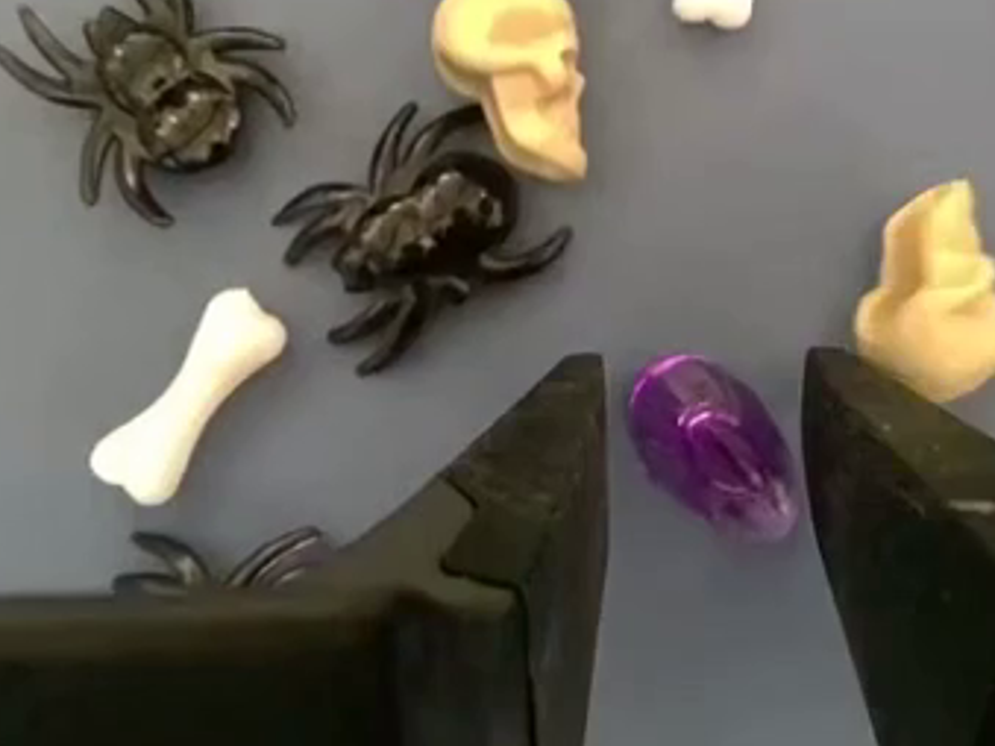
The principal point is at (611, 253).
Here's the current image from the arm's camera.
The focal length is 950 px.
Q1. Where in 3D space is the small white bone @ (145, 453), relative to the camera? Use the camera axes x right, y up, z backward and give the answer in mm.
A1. -51, -23, -105

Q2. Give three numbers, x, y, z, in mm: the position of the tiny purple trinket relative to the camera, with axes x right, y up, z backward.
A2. 12, -22, -106

